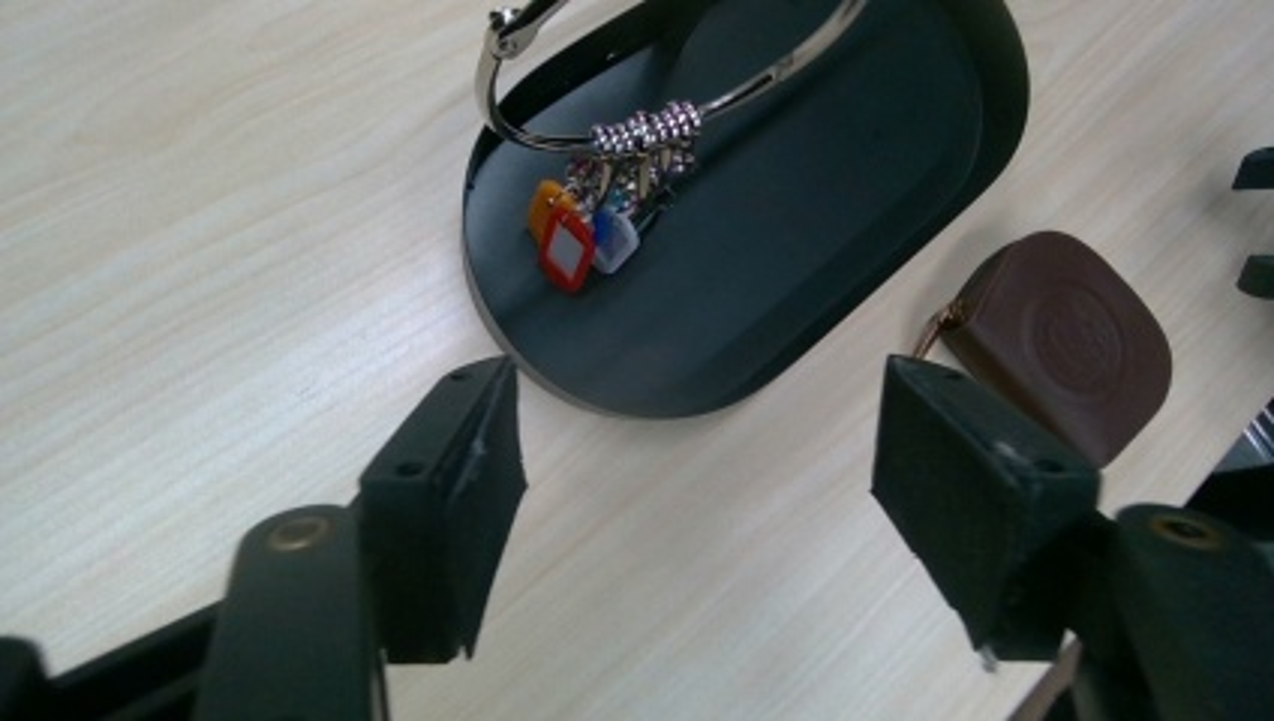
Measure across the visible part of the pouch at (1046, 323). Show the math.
True span ≈ 11.2 cm
Endpoints: (974, 273), (1161, 404)
Span in the image = √((1161 − 974)² + (404 − 273)²) = 228 px
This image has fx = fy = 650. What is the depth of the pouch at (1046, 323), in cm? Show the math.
Depth = focal length × true span ÷ span in the image = 650 × 11.2 ÷ 228 = 31.9 cm
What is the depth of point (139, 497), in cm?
22.4
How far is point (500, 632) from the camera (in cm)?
24.8
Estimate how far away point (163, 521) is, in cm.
22.5
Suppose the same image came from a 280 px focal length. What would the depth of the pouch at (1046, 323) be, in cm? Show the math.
Depth = focal length × true span ÷ span in the image = 280 × 11.2 ÷ 228 = 13.8 cm
